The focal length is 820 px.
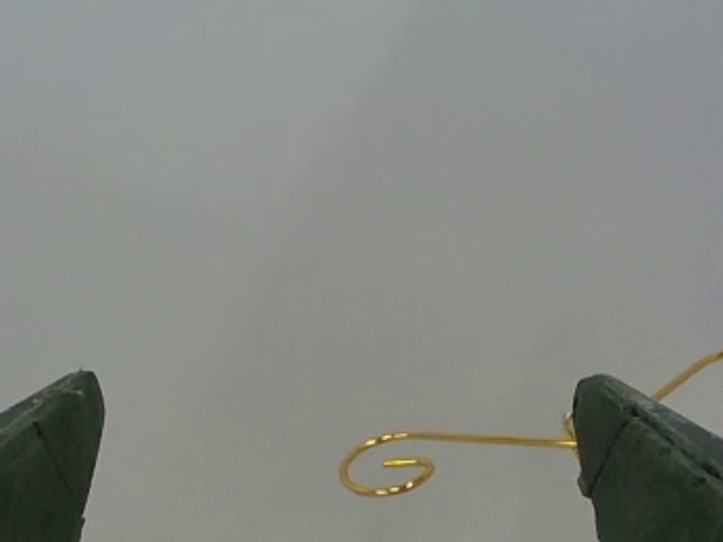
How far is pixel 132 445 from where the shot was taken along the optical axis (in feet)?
1.685

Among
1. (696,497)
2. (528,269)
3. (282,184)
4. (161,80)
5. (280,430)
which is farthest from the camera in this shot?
(528,269)

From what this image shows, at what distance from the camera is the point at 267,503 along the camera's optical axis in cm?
56.5

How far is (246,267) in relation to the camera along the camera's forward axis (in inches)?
20.36

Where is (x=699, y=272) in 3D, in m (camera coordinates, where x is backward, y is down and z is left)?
(-0.678, 0.001, -0.278)

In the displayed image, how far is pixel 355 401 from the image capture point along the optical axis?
57.3 cm

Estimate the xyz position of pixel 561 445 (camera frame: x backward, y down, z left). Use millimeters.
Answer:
(-657, 140, -161)

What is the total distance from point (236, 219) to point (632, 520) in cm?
41.0

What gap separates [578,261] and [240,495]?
0.303m

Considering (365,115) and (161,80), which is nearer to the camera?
(161,80)

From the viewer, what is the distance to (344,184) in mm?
531

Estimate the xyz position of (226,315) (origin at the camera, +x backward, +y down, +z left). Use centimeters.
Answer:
(-52.0, 2.9, 8.7)

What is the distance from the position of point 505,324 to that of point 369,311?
0.372 ft

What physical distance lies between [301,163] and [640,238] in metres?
0.290

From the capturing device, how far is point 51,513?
12.1cm

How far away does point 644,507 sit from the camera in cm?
11.6

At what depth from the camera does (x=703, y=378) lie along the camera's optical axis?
27.91 inches

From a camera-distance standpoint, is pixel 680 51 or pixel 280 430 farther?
pixel 680 51

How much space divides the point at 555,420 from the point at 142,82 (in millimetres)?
406

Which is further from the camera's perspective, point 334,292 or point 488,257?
point 488,257

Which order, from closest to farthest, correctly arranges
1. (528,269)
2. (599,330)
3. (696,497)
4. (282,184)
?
(696,497), (282,184), (528,269), (599,330)

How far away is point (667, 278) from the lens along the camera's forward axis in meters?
0.665

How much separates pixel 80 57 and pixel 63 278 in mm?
126
